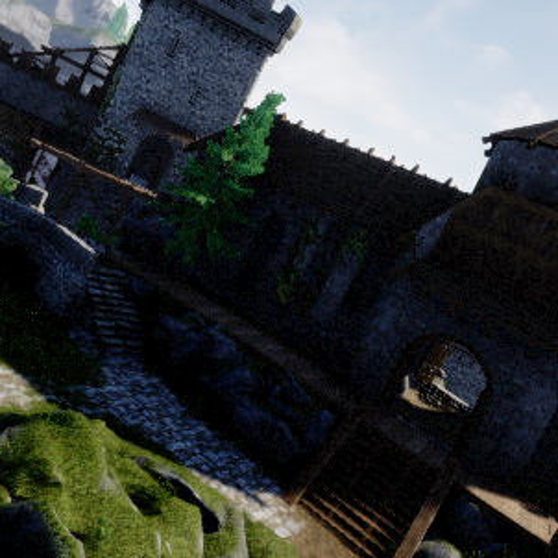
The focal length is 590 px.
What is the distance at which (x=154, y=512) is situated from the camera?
520 inches

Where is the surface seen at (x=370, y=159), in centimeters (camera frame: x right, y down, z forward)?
(411, -581, 2855)

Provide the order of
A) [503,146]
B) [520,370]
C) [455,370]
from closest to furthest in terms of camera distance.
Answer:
[520,370] → [503,146] → [455,370]

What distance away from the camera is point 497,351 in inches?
879

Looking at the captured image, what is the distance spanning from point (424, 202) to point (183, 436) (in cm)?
1513

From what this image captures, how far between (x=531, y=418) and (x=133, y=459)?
13.3 m

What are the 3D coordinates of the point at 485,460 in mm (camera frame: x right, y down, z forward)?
(6511, 5749, 22405)

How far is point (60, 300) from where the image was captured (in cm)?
2092

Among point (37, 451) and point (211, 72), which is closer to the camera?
point (37, 451)

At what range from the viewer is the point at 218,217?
26.7 m

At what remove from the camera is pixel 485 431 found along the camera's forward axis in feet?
73.0

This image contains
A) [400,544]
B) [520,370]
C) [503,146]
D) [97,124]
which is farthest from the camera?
[97,124]

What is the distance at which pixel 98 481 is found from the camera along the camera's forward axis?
1208cm

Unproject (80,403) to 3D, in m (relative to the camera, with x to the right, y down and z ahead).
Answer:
(-5.58, 3.37, 16.36)

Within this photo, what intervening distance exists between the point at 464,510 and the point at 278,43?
3483cm

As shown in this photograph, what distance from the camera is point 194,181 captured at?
27.3 metres

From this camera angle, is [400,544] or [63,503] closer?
[63,503]

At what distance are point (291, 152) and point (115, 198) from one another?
63.3 ft

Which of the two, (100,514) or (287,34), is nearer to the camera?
(100,514)

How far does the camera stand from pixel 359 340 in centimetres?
2393

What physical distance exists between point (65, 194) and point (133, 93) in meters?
9.39

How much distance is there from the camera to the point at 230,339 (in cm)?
2149

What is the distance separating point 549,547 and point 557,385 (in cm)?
491
